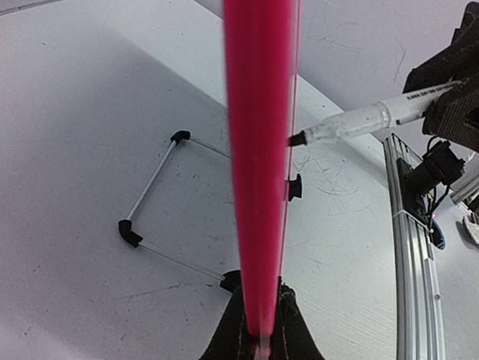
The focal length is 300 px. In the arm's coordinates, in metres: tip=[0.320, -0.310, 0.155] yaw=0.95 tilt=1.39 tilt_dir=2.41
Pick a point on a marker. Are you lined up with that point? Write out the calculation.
Marker: at (403, 109)
Going straight down, the gripper lands at: (158, 355)
Gap right in the picture ~ 0.012 m
Gap up in the picture ~ 0.037 m
Picture right, in the arm's axes = (cos(yaw), sin(yaw)) = (cos(0.95), sin(0.95)) = (0.582, 0.813)
Picture up, in the arm's axes = (-sin(yaw), cos(yaw)) = (-0.813, 0.582)
Move = gap right * picture right + gap up * picture up = 0.012 * (0.582, 0.813) + 0.037 * (-0.813, 0.582) = (-0.023, 0.031) m
Goal = tip + move = (0.320, -0.310) + (-0.023, 0.031) = (0.297, -0.279) m
Length of the move = sqrt((-0.023)**2 + 0.031**2) = 0.039 m
Lined up (within 0.02 m)? 0.039 >= 0.02, so no
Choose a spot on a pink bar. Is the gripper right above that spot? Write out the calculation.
Pink bar: at (267, 109)
Going straight down, the gripper lands at: (158, 355)
Gap right in the picture ~ -0.042 m (measured in the arm's xy plane; from this camera angle, the point appears right of the landing spot)
Gap up in the picture ~ -0.014 m (measured in the arm's xy plane; from this camera angle, the point appears above the landing spot)
Picture right, in the arm's axes = (cos(yaw), sin(yaw)) = (cos(0.95), sin(0.95)) = (0.582, 0.813)
Picture up, in the arm's axes = (-sin(yaw), cos(yaw)) = (-0.813, 0.582)
Move = gap right * picture right + gap up * picture up = -0.042 * (0.582, 0.813) + (-0.014) * (-0.813, 0.582) = (-0.013, -0.042) m
Goal = tip + move = (0.320, -0.310) + (-0.013, -0.042) = (0.307, -0.352) m
Length of the move = sqrt((-0.013)**2 + (-0.042)**2) = 0.044 m
Lined up (within 0.02 m)? 0.044 >= 0.02, so no
